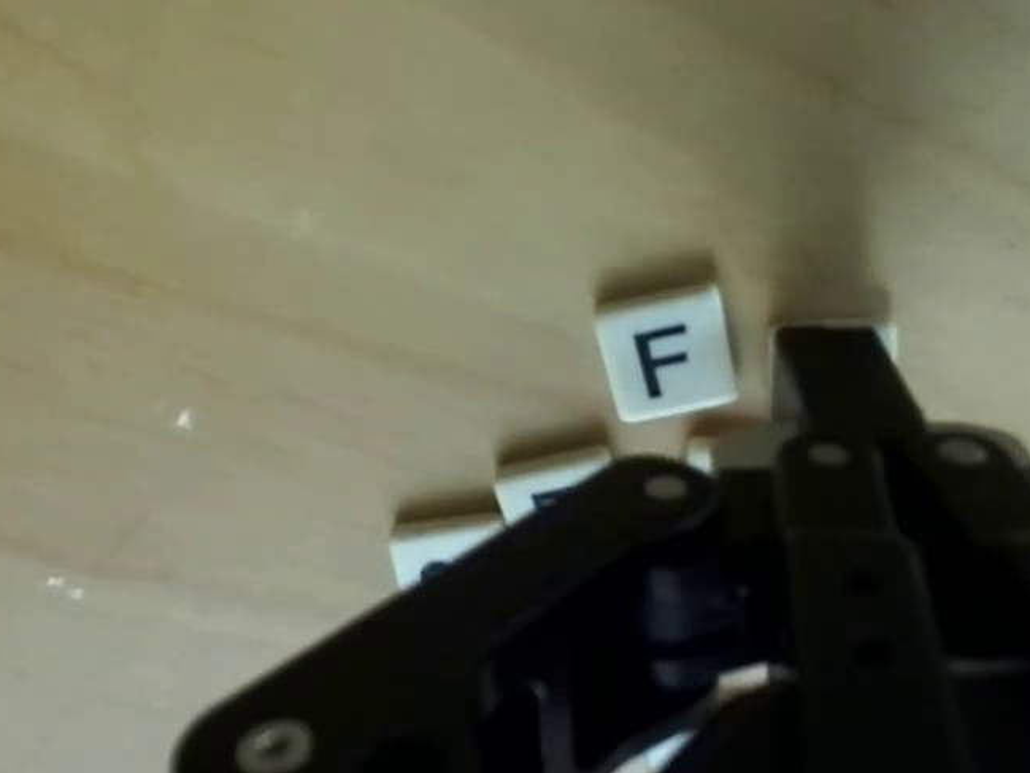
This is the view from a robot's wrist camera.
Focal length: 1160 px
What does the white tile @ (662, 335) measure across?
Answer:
19mm
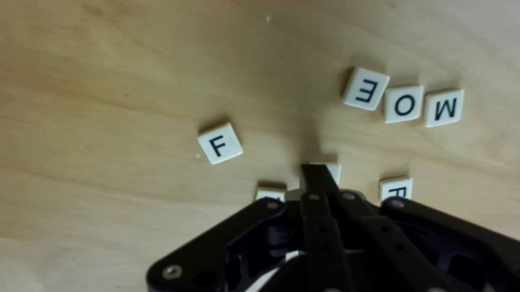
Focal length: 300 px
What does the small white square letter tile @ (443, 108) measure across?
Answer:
21mm
